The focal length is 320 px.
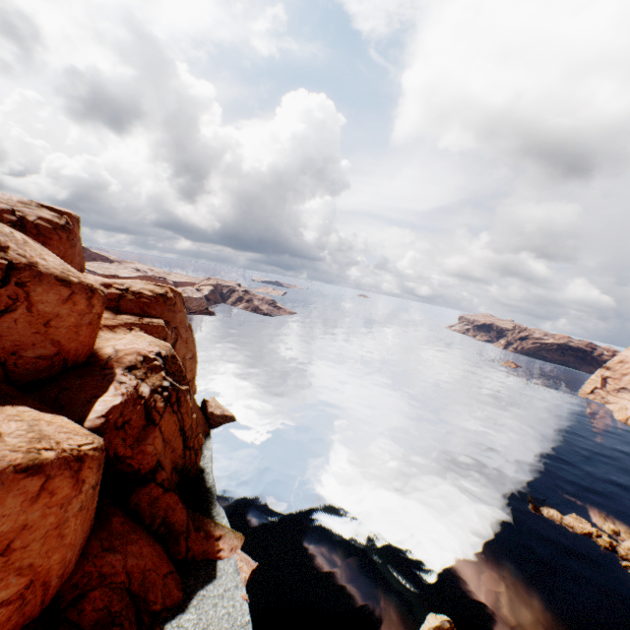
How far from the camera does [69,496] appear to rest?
18.6 m

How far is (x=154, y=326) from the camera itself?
45.2m

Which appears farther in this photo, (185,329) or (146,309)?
(185,329)

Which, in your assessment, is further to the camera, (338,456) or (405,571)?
(338,456)

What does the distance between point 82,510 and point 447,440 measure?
5663 centimetres

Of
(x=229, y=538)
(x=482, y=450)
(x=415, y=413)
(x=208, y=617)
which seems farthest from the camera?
(x=415, y=413)

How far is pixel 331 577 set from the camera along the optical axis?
28.7 meters

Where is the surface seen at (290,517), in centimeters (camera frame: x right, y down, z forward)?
(-265, 2220, 3456)

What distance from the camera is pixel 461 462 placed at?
52156 mm

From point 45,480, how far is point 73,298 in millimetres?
15866

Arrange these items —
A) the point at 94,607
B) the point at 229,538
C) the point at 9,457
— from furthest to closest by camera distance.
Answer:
the point at 229,538
the point at 94,607
the point at 9,457

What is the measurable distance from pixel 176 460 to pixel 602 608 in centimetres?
4433

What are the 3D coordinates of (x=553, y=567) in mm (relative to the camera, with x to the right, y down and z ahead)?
(26026, 27529, 34344)

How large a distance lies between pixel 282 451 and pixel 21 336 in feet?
110

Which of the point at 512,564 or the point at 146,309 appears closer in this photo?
the point at 512,564

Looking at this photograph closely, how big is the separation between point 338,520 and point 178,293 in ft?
141

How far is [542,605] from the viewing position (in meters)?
29.7

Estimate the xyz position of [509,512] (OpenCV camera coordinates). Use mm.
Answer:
(25883, 26276, 41938)

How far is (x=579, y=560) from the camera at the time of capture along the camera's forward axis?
3594 cm

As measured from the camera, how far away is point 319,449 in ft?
159

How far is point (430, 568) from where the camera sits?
3145 cm

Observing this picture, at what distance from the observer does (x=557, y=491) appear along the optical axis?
48781 millimetres

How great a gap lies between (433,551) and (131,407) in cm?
3378
